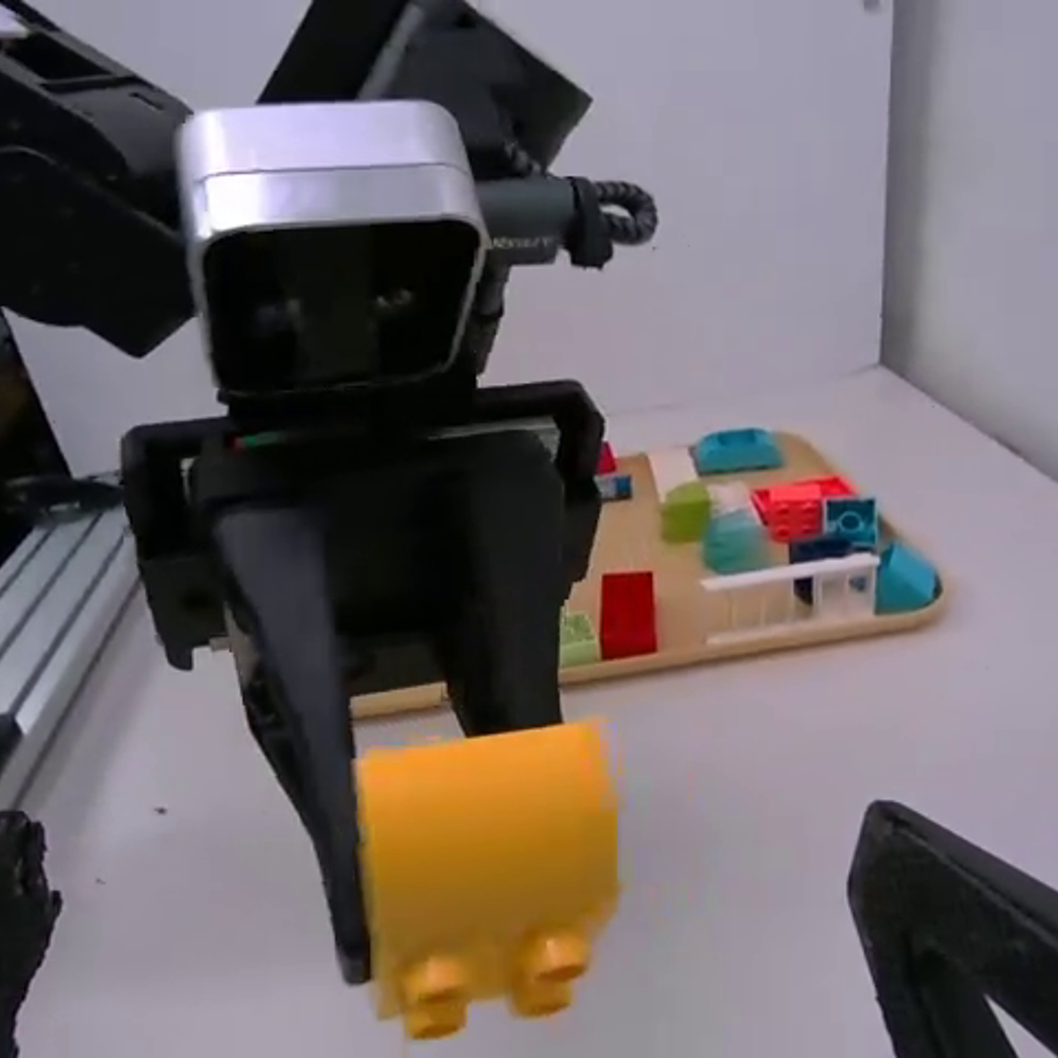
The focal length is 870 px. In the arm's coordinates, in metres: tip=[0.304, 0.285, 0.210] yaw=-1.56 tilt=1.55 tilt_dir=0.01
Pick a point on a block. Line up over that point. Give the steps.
Block: at (490, 849)
Going straight down, the gripper lands at: (474, 956)
Gap right in the image: about 0.003 m
Gap up in the image: about 0.008 m
Image right, in the arm's axes = (cos(yaw), sin(yaw)) = (cos(-1.56), sin(-1.56)) = (0.011, -1.000)
Image up, in the arm's axes = (-sin(yaw), cos(yaw)) = (1.000, 0.011)
Move = gap right * image right + gap up * image up = 0.003 * (0.011, -1.000) + 0.008 * (1.000, 0.011) = (0.008, -0.003) m
Target = tip + move = (0.304, 0.285) + (0.008, -0.003) = (0.312, 0.282) m
Distance to move = sqrt(0.008^2 + (-0.003)^2) = 0.009 m
Lined up already (within 0.02 m)? 0.009 < 0.02, so yes
